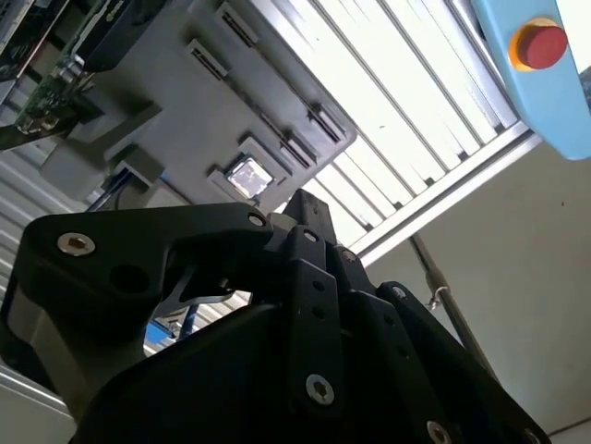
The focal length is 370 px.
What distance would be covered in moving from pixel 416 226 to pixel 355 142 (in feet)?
0.40

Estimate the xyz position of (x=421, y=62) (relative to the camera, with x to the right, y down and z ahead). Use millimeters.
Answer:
(111, -139, 318)

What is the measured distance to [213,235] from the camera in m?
0.10

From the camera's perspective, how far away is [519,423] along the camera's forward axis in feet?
0.26

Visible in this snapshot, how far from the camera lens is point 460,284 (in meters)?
1.40

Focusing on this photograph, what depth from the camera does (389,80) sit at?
326 millimetres

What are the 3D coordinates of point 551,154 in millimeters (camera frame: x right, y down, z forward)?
(821, -212, 1155)

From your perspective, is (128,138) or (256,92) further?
(256,92)

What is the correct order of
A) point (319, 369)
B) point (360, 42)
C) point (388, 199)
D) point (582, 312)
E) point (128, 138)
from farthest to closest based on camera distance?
point (582, 312), point (388, 199), point (360, 42), point (128, 138), point (319, 369)

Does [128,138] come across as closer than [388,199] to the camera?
Yes

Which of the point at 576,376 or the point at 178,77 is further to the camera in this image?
the point at 576,376

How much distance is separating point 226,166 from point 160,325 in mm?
163

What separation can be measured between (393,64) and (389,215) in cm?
15.3

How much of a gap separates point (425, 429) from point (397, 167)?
32.9 cm

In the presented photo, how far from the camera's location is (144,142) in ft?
1.13

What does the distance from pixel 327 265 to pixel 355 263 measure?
0.01m

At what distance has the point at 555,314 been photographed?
1.47 metres

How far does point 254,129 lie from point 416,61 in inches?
6.13

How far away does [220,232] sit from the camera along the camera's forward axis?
97mm

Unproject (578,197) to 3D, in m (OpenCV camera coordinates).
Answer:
(0.953, -0.080, 1.213)

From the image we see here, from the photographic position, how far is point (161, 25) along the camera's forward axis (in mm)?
294

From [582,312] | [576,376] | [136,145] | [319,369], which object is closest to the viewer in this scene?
[319,369]

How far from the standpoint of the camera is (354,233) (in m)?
0.41
